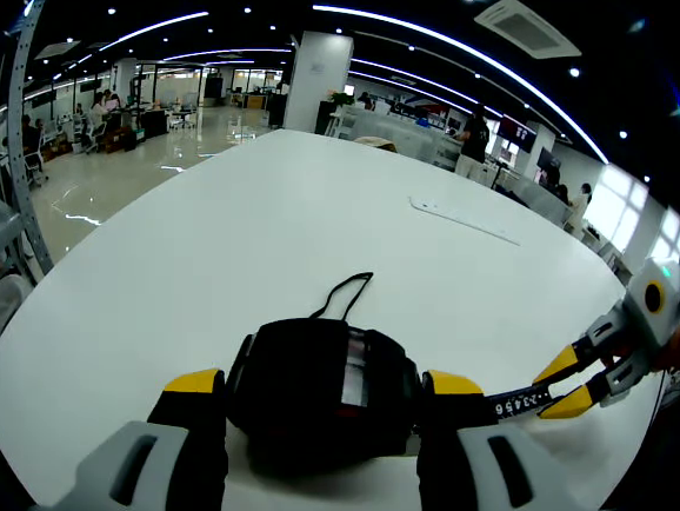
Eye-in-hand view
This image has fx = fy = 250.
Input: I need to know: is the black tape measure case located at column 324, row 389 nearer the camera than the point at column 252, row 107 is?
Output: Yes.
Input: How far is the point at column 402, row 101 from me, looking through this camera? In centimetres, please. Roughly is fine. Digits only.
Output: 524
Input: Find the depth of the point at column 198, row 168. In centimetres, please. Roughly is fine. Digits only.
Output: 41
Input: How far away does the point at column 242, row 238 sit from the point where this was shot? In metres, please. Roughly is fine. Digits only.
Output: 0.26
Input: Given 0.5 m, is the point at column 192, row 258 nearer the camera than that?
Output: Yes.
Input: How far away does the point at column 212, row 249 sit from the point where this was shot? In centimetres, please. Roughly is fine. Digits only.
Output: 24
